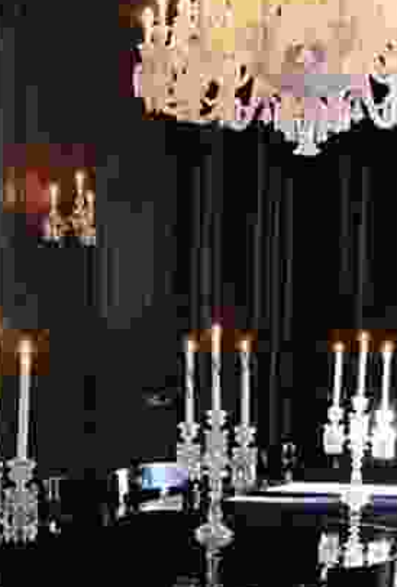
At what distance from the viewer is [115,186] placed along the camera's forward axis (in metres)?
6.81

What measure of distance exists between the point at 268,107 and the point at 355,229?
3194mm

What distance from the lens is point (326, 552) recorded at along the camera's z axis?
122 inches

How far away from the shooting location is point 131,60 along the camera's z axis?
6963mm

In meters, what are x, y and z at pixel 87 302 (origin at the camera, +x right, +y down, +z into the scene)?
(-0.67, 0.05, 6.47)

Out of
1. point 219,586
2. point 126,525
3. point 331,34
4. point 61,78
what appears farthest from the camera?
point 61,78

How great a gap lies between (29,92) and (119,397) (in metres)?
1.94

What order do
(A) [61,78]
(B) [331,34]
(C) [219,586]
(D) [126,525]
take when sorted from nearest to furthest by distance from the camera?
(C) [219,586]
(D) [126,525]
(B) [331,34]
(A) [61,78]

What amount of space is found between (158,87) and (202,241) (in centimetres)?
289

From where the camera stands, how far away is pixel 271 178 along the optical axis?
8.10 metres

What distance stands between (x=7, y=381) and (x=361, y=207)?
3273 mm

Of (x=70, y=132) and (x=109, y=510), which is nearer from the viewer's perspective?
(x=109, y=510)

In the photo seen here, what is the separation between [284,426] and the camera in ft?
26.1

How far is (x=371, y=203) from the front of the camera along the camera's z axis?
7.92m

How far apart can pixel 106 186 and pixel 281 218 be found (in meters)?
1.89

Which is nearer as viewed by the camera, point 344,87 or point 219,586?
point 219,586

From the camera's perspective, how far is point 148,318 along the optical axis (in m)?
7.06

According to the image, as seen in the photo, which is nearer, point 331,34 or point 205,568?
point 205,568

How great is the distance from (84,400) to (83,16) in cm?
230

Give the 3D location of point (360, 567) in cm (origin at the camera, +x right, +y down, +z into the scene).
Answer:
(38, 65, 256)

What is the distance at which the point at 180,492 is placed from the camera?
4378 mm

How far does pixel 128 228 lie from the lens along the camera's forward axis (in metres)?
6.92

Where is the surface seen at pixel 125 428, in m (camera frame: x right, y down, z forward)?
(-0.46, 0.84, 6.69)
